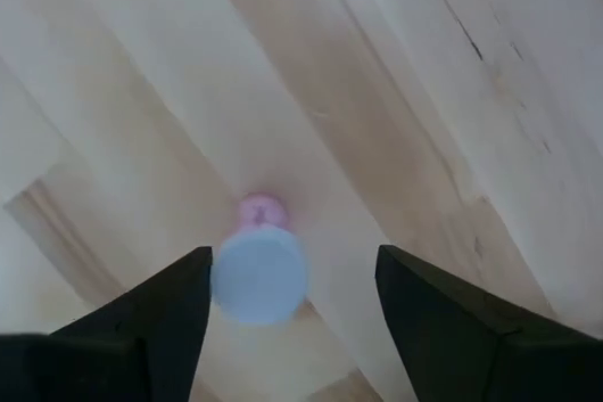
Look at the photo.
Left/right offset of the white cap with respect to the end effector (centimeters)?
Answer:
left 1.1
